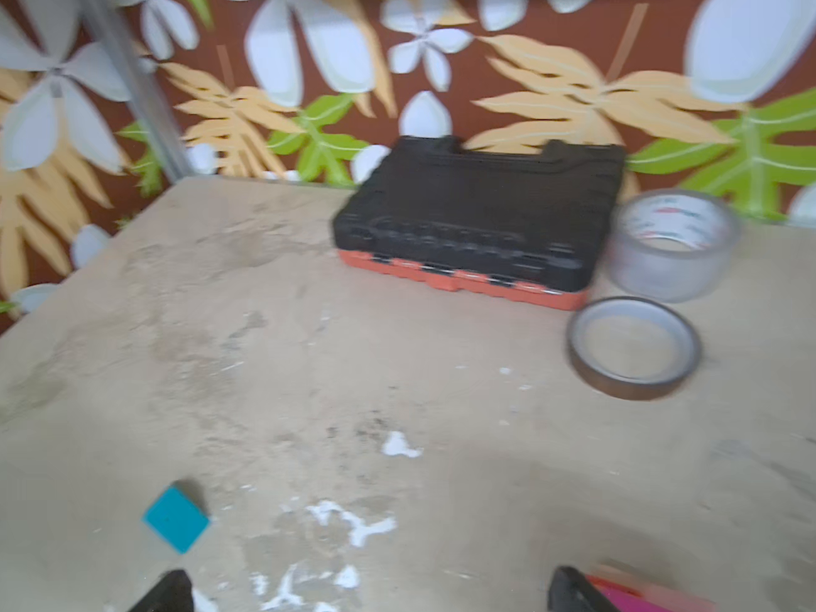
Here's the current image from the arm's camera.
Input: How far must I push the gripper forward so the fingertips line up with the black case at pixel [504, 217]? Use centimeters.
Output: 34.3 cm.
Input: lateral offset of the black case at pixel [504, 217] from the gripper fingers? Use centimeters.
Output: 13.2 cm right.
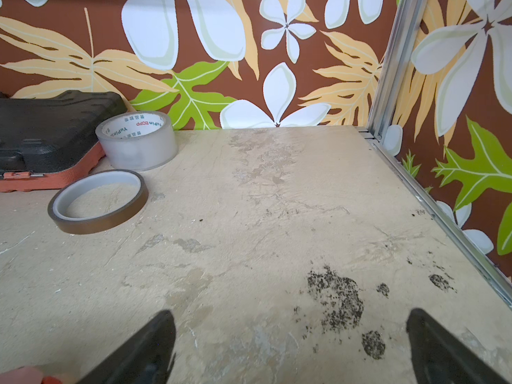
Input: How far must I push the gripper forward so the fingertips line up with the brown tape roll at pixel [74, 225]? Use centimeters.
Output: 13.9 cm.
Input: lateral offset of the brown tape roll at pixel [74, 225] from the gripper fingers? Use centimeters.
Output: 21.7 cm left.
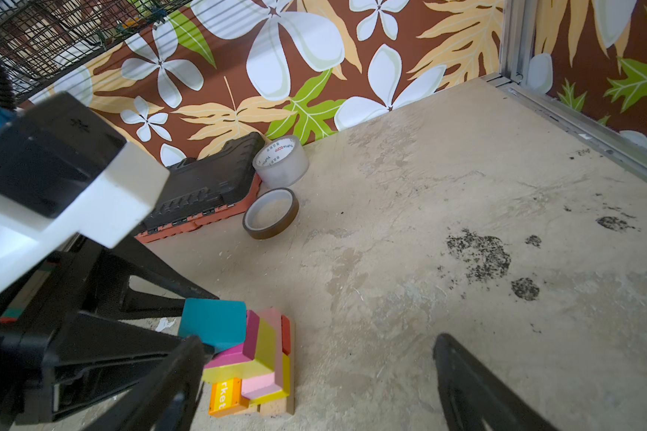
Input: How far must I push the gripper forward so the fingertips line up with the pale pink block at pixel [263, 385]? Use centimeters.
Output: 5.1 cm.
Input: lateral offset of the amber tape roll at pixel [281, 193] from the gripper fingers? Use centimeters.
Output: 5.4 cm left.
